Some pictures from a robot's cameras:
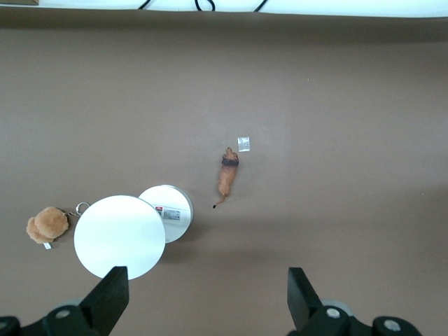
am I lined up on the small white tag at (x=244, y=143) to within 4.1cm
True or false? False.
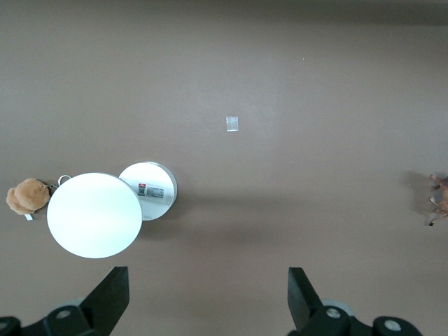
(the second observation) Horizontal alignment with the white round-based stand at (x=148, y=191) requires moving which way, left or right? Left.
